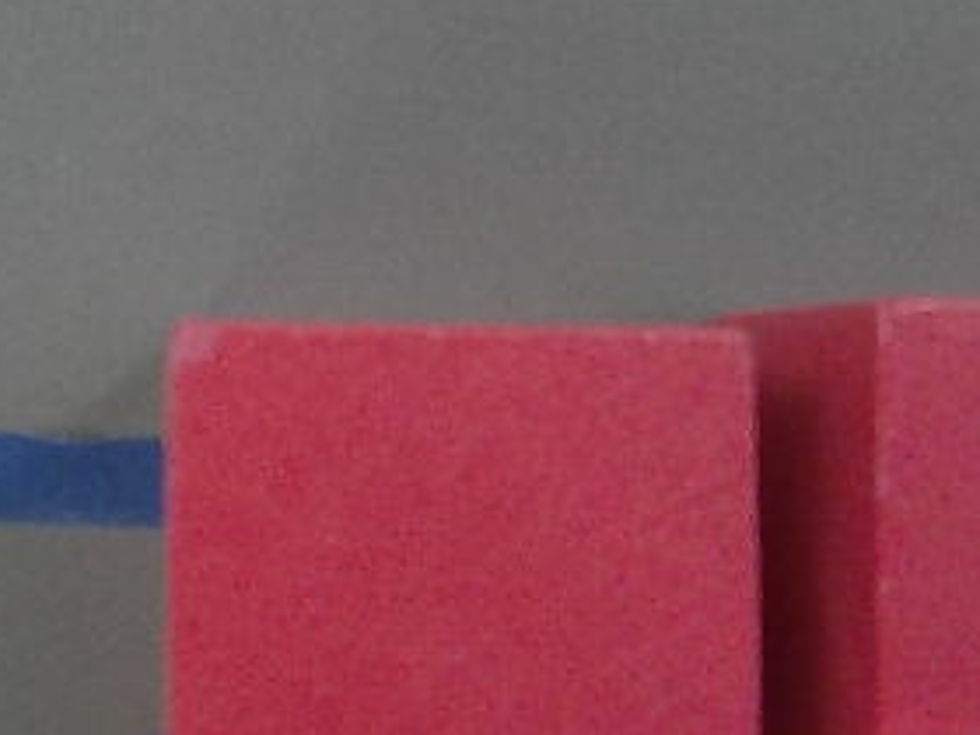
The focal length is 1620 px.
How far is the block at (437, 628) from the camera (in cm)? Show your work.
Actual size ≈ 4.8 cm
Edge pixels: (169, 628), (754, 628)
Size in pixels = 754 - 169 = 585 px
Distance = focal length · actual size / size in pixels = 1620 · 4.8 / 585 = 13.3 cm
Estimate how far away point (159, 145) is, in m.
0.185
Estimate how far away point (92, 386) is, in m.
0.184
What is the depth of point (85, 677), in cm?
18.3
